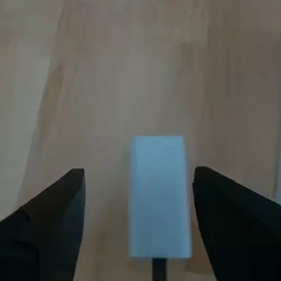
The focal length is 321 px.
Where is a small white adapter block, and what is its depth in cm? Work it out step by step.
Position in the image: (159, 194)
Endpoints: (129, 217), (189, 217)
Apparent size = 189 - 129 = 60 px
Actual size ≈ 2.1 cm
Distance from the camera = focal length * actual size / apparent size = 321 * 2.1 / 60 = 11.2 cm
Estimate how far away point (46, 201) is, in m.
0.08
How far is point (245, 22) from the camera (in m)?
0.17
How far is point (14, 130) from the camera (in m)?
0.17
